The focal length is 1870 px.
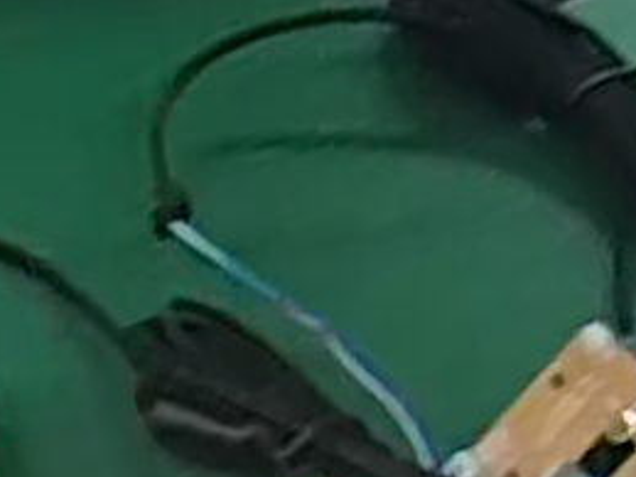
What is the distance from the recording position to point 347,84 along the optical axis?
0.458 meters

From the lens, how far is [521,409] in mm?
398

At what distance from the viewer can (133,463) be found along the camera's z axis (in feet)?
1.383

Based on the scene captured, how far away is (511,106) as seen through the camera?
0.447 m

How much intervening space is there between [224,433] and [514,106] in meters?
0.111

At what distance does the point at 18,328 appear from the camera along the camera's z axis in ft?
1.451

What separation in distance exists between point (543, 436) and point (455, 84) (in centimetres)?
9.9

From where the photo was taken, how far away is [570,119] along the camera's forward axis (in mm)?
442

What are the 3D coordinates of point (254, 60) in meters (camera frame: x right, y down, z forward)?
(-0.015, -0.043, 0.462)

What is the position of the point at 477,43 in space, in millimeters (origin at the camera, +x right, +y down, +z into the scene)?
(38, -47, 450)

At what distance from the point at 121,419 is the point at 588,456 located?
107mm

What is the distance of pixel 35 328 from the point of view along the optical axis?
44.1 centimetres

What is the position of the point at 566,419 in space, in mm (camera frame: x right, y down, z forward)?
(52, 38, 393)

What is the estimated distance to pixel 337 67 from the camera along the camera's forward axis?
0.459 metres

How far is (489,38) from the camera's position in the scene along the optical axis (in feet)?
1.473
